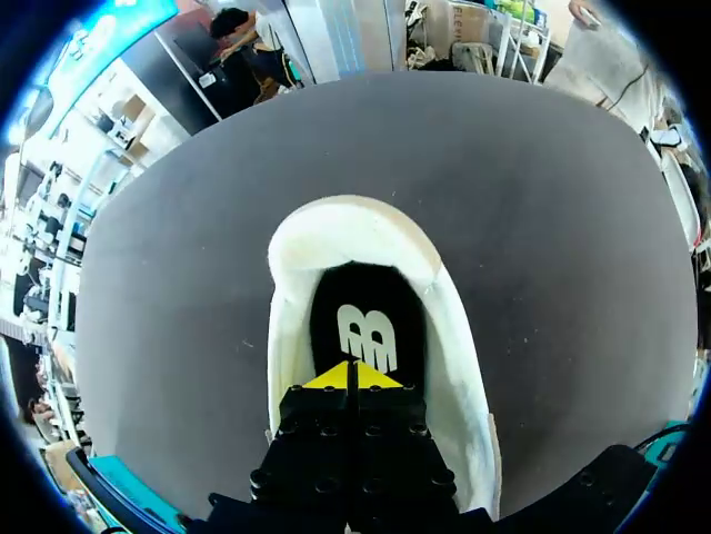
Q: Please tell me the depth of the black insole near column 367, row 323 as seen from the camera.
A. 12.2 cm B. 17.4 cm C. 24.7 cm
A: A
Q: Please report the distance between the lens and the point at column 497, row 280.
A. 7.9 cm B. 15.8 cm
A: B
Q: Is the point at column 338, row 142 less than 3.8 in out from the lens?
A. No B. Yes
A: A
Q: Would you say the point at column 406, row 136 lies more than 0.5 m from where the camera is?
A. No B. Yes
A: A
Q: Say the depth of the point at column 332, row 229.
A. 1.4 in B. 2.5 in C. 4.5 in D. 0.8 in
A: B
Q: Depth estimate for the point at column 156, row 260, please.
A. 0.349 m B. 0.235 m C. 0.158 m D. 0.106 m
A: B
